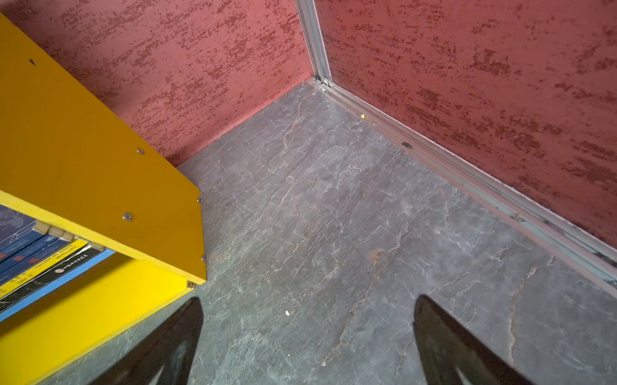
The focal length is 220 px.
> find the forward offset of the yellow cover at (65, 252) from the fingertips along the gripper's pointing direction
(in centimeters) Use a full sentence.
Depth-wise, along the approach, the yellow cover at (65, 252) lies in front of the fingers by 9.8 cm.
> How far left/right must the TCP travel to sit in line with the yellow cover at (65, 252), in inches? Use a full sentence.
Measured left/right from the fingertips, the yellow cover at (65, 252) sits 8.9 in to the left.
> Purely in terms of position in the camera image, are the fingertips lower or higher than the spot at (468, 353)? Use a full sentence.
The fingertips are higher in the camera image.
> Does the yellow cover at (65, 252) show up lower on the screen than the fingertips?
No.
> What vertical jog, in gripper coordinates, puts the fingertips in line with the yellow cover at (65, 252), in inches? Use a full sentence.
The gripper's vertical error to the yellow cover at (65, 252), expressed in its own frame, is 2.2 in down.
